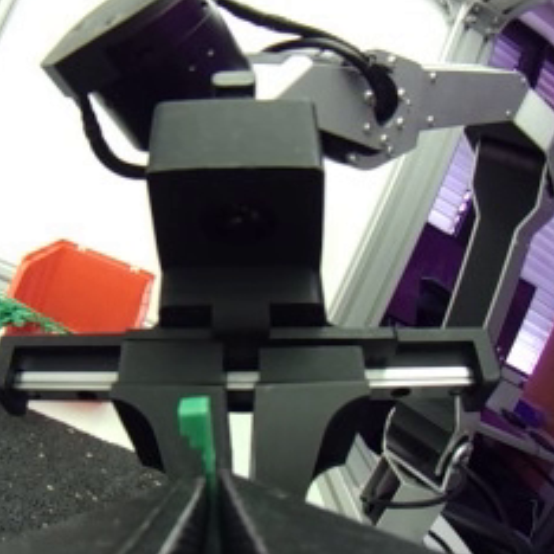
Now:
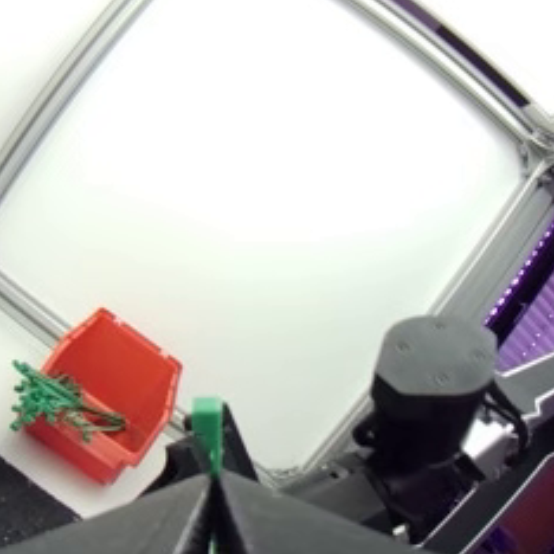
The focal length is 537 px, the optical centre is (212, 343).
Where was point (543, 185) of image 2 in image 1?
[470, 27]
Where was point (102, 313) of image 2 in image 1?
[63, 244]
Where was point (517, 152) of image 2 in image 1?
[436, 2]
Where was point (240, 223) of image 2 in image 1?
hidden
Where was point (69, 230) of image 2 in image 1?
[17, 182]
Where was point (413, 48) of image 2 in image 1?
out of view
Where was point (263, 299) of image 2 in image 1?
hidden
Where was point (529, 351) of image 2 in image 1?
hidden
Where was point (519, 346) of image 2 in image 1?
hidden
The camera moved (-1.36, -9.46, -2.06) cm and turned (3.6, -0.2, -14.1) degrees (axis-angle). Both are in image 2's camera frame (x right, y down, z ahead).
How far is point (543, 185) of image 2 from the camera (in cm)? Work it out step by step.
Same point in image 1: (470, 27)
Lens distortion: too large to triangulate
Depth by eye ~ 74.9 cm
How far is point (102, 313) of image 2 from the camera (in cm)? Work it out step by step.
Same point in image 1: (63, 244)
Lens distortion: too large to triangulate
Depth by eye ~ 74.7 cm
